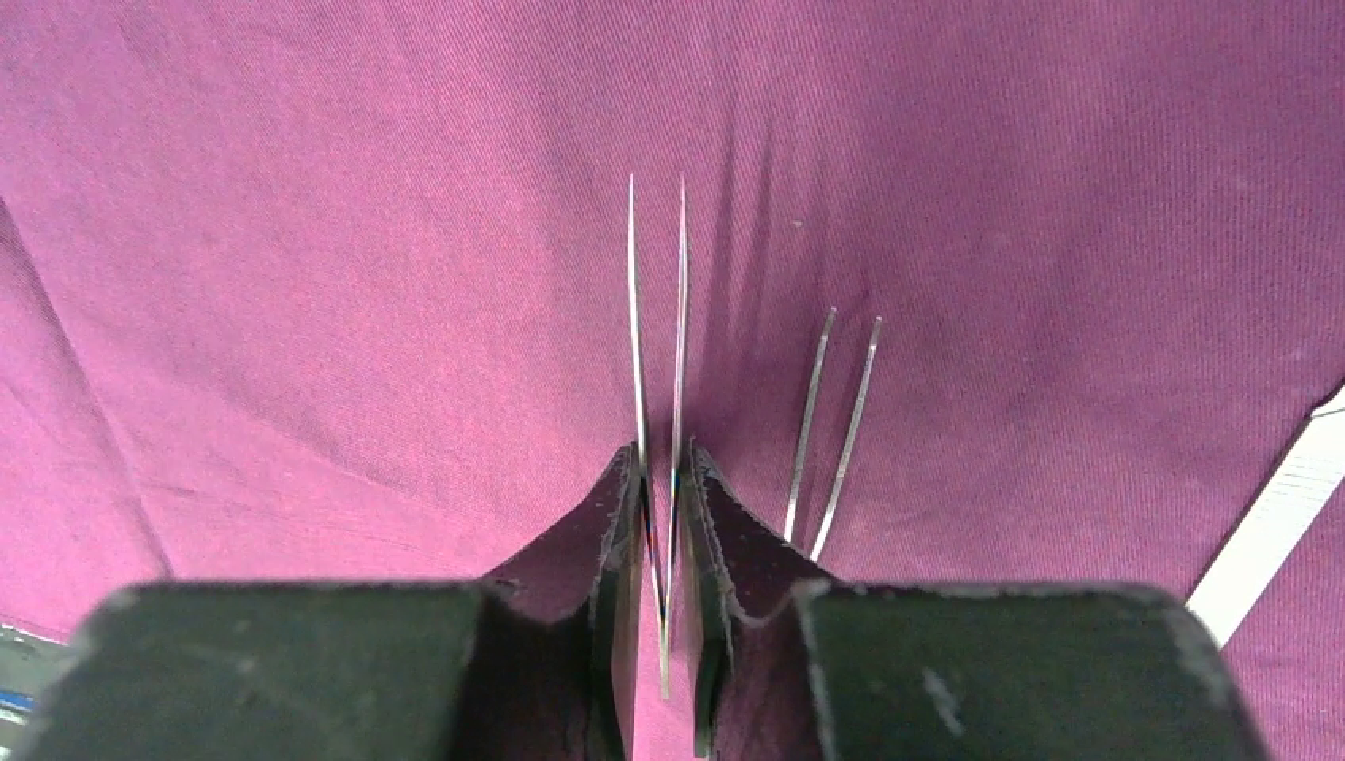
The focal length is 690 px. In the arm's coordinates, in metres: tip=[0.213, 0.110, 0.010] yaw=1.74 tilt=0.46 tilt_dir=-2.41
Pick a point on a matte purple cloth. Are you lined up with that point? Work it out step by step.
Matte purple cloth: at (314, 363)
Going straight down, the gripper lands at: (664, 454)
Offset right in the picture ~ -0.087 m
Offset up in the picture ~ 0.012 m
Picture right, in the arm's axes = (cos(yaw), sin(yaw)) = (cos(1.74), sin(1.74)) = (-0.168, 0.986)
Picture up, in the arm's axes = (-sin(yaw), cos(yaw)) = (-0.986, -0.168)
Move = offset right * picture right + offset up * picture up = -0.087 * (-0.168, 0.986) + 0.012 * (-0.986, -0.168) = (0.003, -0.088) m
Goal = tip + move = (0.213, 0.110) + (0.003, -0.088) = (0.216, 0.022) m
Distance to move = sqrt(0.003**2 + (-0.088)**2) = 0.088 m
Lined up (within 0.02 m)? 0.088 >= 0.02, so no
